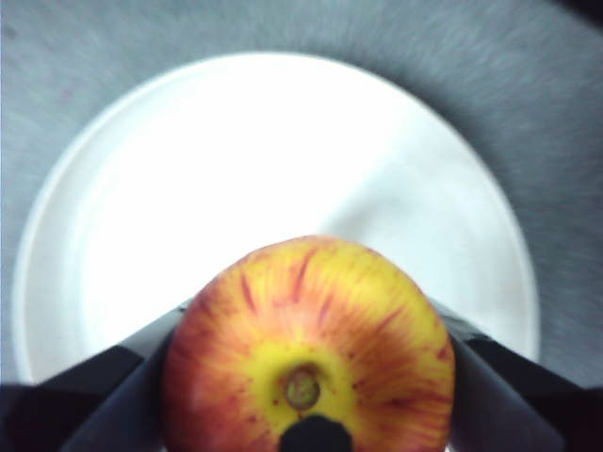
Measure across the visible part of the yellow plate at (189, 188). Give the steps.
Actual size ≈ 19.0 cm
Edge pixels: (28, 222), (506, 202)
Apparent size = √((506 - 28)² + (222 - 202)²) = 478 px
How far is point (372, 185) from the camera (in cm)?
17.1
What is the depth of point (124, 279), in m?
0.194
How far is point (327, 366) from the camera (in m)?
0.082
